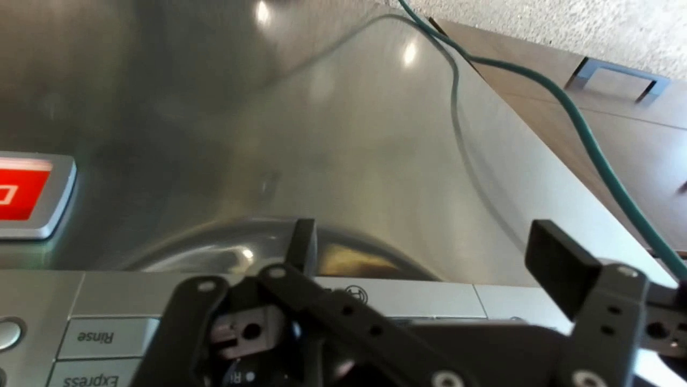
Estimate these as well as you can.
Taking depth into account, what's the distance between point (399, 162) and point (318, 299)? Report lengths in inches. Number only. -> 9.1
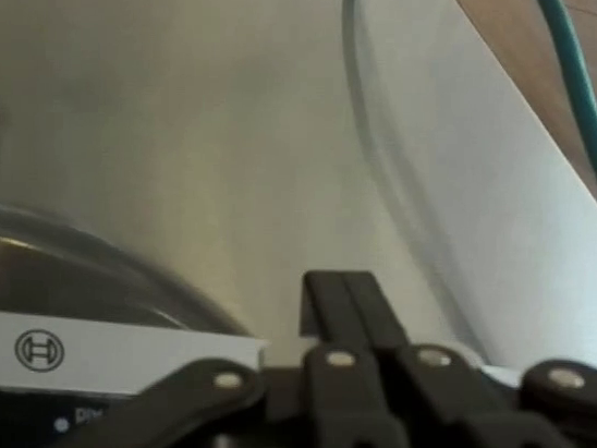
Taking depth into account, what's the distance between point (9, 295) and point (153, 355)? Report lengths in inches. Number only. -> 1.7
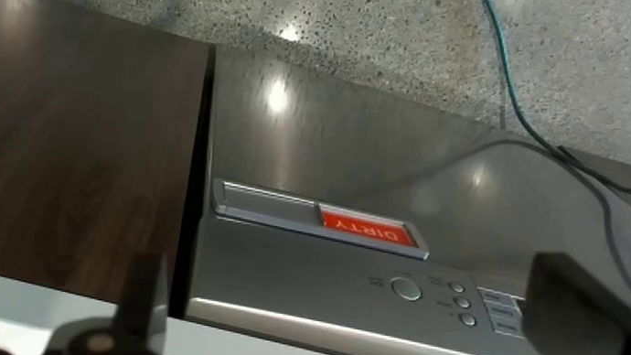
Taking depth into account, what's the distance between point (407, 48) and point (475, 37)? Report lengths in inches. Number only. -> 4.4
